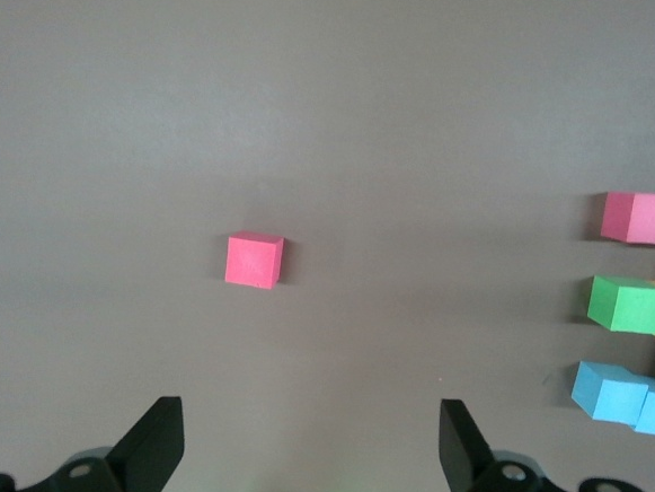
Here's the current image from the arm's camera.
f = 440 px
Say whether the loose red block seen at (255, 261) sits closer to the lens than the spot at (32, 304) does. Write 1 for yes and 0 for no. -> 1
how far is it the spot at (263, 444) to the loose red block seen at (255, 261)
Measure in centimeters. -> 31.1 centimeters
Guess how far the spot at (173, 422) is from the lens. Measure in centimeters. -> 14.5 centimeters
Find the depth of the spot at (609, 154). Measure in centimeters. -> 56.8 centimeters
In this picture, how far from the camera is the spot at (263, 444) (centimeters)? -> 67.4 centimeters
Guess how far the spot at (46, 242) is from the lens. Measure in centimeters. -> 63.7 centimeters
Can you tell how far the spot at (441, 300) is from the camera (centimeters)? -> 61.6 centimeters
